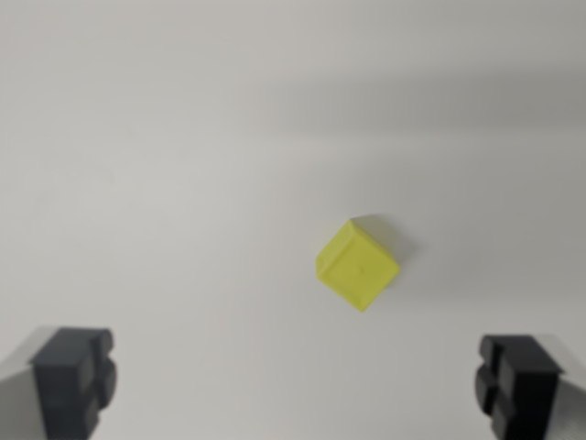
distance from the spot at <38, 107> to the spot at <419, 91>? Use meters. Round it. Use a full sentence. The 3D distance between the spot at <38, 107> and the spot at <419, 91> comes to 0.36 m.
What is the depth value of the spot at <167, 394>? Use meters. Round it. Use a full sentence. From the viewpoint of this photo, the spot at <167, 394> is 0.50 m away.
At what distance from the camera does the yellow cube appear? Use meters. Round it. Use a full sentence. The distance between the lens and the yellow cube is 0.41 m.
